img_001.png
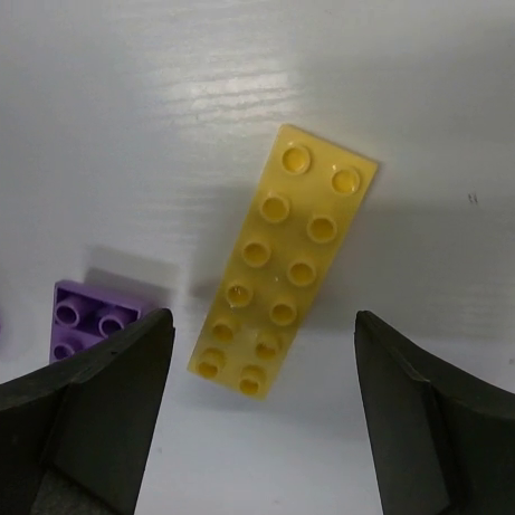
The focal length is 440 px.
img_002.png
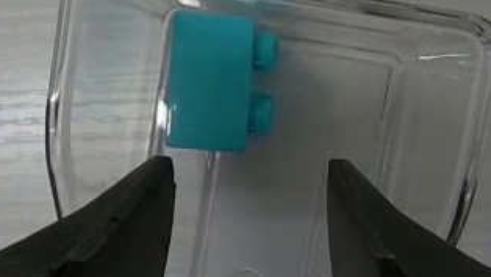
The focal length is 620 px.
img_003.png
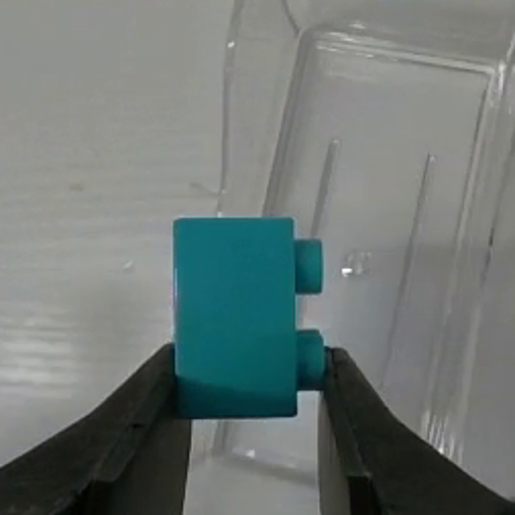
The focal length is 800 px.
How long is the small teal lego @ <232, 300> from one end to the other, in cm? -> The span of the small teal lego @ <232, 300> along its longest direction is 3.3 cm.
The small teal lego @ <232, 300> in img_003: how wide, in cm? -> To fit around the small teal lego @ <232, 300> in img_003, the fingers should spread 2.0 cm.
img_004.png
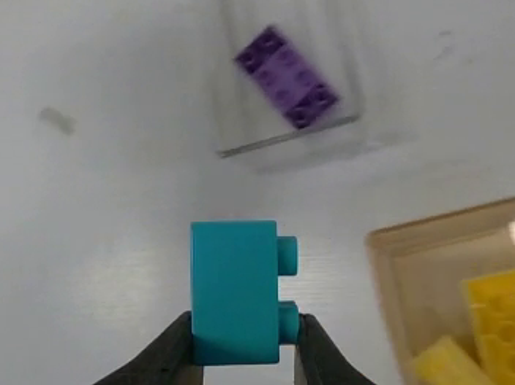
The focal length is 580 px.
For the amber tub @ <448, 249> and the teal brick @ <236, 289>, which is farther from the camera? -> Of the amber tub @ <448, 249> and the teal brick @ <236, 289>, the more distant from the viewpoint is the amber tub.
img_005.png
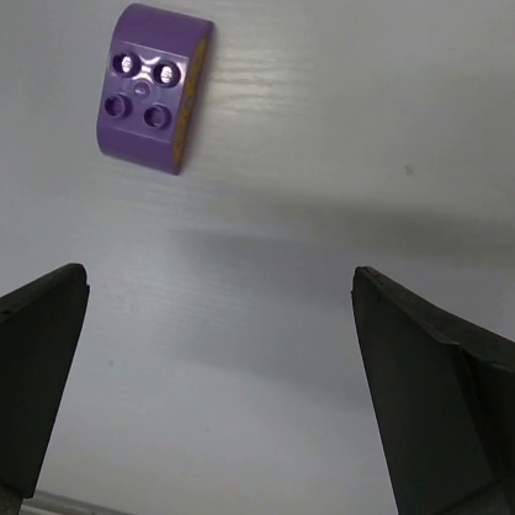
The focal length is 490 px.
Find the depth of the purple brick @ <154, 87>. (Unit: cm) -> The camera sees the purple brick @ <154, 87> at a depth of 18.0 cm.
